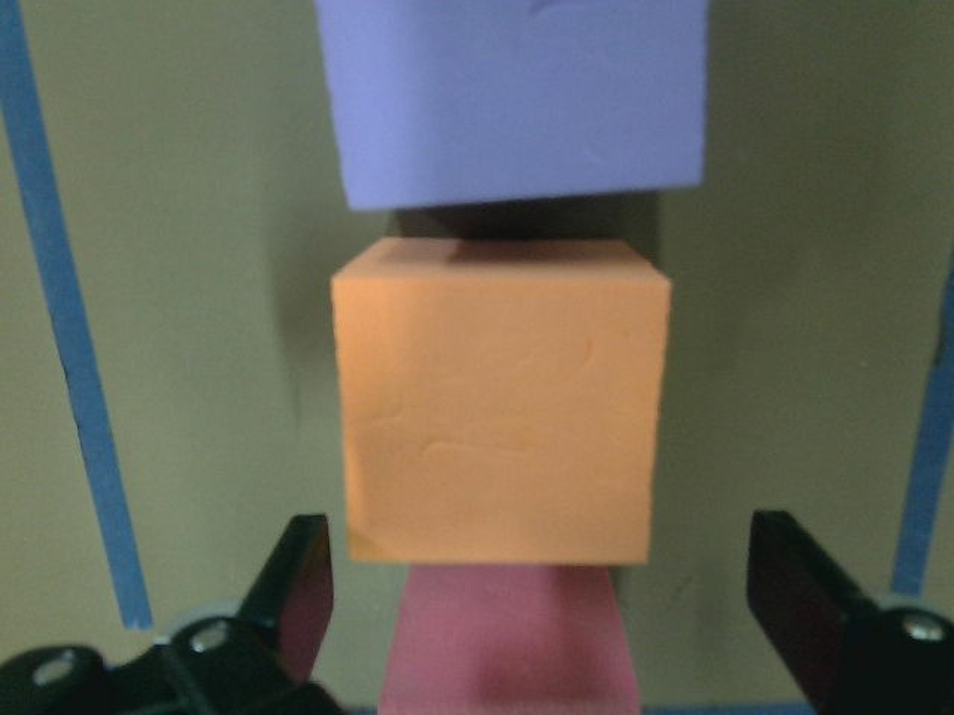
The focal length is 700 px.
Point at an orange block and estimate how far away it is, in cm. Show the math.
Position in the image: (501, 361)
Edges: (342, 399), (658, 402)
Size in pixels = sqrt((658 - 342)^2 + (402 - 399)^2) = 316 px
Actual size: about 5.9 cm
Distance from the camera = focal length * actual size / size in pixels = 700 * 5.9 / 316 = 13.1 cm
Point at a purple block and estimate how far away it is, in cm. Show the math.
Position in the image: (468, 100)
Edges: (333, 105), (704, 105)
Size in pixels = 704 - 333 = 371 px
Actual size: about 6.1 cm
Distance from the camera = focal length * actual size / size in pixels = 700 * 6.1 / 371 = 11.5 cm
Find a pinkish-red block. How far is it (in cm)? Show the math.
Position in the image: (492, 639)
Edges: (394, 639), (625, 639)
Size in pixels = 625 - 394 = 231 px
Actual size: about 5.9 cm
Distance from the camera = focal length * actual size / size in pixels = 700 * 5.9 / 231 = 17.9 cm
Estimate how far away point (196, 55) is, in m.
0.170
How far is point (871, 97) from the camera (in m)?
0.171
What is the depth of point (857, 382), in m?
0.194
